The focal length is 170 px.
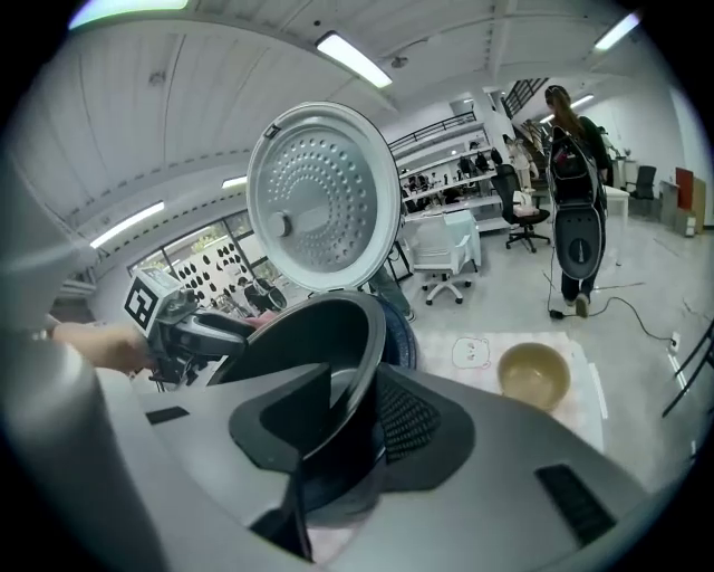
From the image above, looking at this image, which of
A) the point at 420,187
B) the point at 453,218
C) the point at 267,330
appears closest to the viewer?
the point at 267,330

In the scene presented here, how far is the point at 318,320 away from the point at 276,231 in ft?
0.554

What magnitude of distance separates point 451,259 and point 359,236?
4.469ft

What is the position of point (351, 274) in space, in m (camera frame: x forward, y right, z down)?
(0.234, -0.006, -0.014)

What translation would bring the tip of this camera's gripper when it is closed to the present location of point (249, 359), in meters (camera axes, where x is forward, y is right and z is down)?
(0.078, -0.130, 0.043)

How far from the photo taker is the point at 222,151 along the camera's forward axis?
1740 millimetres

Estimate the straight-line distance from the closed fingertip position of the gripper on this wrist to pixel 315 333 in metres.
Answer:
0.110

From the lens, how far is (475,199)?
8.287 ft

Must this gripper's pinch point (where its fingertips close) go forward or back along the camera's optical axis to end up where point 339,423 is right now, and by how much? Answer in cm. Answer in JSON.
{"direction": "back", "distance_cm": 2.3}

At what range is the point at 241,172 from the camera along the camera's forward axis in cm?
252.8

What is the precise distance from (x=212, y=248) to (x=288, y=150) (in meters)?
4.751

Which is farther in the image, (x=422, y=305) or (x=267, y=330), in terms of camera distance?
(x=422, y=305)

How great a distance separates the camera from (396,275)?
2424mm

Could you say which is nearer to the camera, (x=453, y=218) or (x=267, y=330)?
(x=267, y=330)

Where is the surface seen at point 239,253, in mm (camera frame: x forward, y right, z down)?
(3839, -3032, -808)

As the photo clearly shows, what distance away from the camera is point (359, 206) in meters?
0.194

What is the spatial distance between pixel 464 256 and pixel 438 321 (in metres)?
0.624

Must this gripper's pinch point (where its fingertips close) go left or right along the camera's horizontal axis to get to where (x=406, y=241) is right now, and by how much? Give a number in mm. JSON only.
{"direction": "right", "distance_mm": 485}

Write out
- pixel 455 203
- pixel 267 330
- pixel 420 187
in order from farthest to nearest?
pixel 420 187
pixel 455 203
pixel 267 330

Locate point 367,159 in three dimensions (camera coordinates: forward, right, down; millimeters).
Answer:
(158, 13, -135)

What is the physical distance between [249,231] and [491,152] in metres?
5.387

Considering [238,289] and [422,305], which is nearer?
[422,305]

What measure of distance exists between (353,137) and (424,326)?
4.947ft

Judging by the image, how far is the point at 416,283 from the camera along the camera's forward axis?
2.097 metres

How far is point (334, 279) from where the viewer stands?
0.255 metres

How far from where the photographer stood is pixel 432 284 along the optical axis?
1875mm

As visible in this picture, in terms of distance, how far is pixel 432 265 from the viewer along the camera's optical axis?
1.454 m
